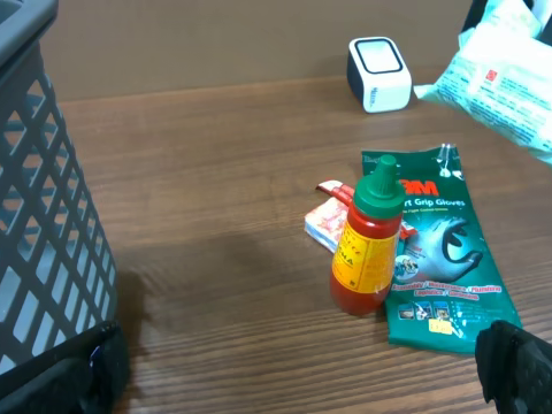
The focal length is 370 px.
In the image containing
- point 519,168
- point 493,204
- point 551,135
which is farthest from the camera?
point 519,168

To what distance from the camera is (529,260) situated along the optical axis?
413 millimetres

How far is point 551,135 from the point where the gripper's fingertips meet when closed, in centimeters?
17.5

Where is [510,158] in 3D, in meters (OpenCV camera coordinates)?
(0.365, -0.076, 0.549)

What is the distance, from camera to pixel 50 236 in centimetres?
25.1

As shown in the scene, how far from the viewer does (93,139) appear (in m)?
0.62

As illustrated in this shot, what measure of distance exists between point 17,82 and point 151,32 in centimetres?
49.1

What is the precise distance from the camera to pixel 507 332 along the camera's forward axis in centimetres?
8.2

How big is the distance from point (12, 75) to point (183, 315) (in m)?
0.26

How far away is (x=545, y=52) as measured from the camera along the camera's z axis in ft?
0.60

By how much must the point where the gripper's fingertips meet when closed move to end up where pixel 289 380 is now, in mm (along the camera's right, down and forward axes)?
(5, 123, 242)

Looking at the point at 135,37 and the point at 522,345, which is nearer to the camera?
the point at 522,345

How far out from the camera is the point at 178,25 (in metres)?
0.65

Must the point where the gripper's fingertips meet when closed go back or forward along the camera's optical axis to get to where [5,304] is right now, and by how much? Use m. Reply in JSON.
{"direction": "forward", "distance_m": 0.116}

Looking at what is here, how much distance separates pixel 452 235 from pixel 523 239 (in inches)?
3.87

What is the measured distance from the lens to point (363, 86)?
0.62m

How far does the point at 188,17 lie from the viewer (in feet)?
2.10

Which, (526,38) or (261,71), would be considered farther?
(261,71)

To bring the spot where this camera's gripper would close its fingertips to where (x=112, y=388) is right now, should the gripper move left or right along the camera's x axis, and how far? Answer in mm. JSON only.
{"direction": "left", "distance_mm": 47}

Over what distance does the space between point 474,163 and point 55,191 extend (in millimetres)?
531

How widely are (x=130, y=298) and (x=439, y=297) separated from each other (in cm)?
32.3

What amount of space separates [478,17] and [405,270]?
248 millimetres

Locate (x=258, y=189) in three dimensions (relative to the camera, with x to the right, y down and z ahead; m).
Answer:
(-0.023, -0.024, 0.521)

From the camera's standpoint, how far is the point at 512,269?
40.5cm

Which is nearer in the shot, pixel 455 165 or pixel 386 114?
pixel 455 165

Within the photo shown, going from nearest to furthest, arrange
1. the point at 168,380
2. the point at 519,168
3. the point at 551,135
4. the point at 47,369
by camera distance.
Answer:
1. the point at 47,369
2. the point at 551,135
3. the point at 168,380
4. the point at 519,168

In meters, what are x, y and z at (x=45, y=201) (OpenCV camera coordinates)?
(-0.159, -0.004, 0.272)
